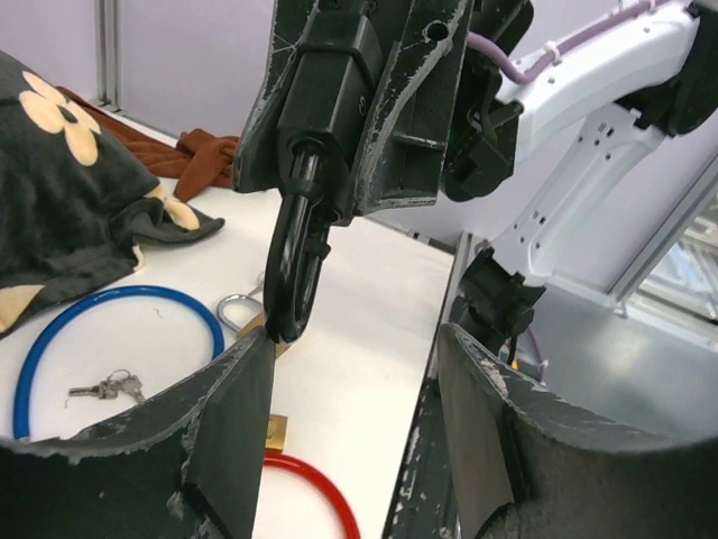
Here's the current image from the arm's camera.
<question>Which of the surface at [403, 456] and the surface at [693, 57] is at the greater distance from the camera?</question>
<answer>surface at [403, 456]</answer>
<question>What distance separates the surface at [73, 133] from the camera? (in centimeters)</question>
<answer>52.3</answer>
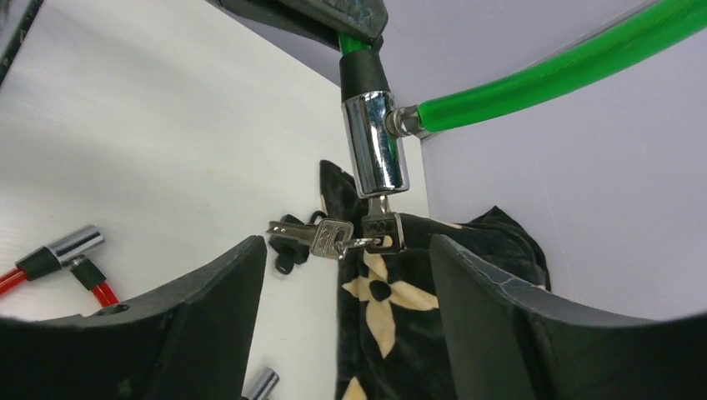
<question>Which of the surface at [421, 382] and the surface at [219, 382] is at the greater distance from the camera?</question>
<answer>surface at [421, 382]</answer>
<question>What distance separates the surface at [174, 75] from the camera? (in centimeters)</question>
<answer>46.3</answer>
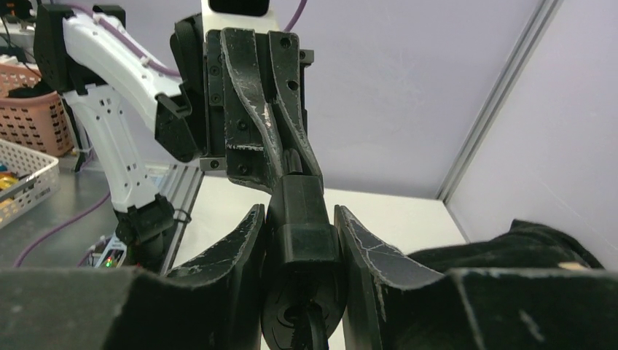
<question>Which of the surface at [397, 24] and the surface at [240, 336] is at the greater distance from the camera?</question>
<answer>surface at [397, 24]</answer>
<question>What distance separates the surface at [291, 277] from the camera? (in centimeters)</question>
<answer>9.9</answer>
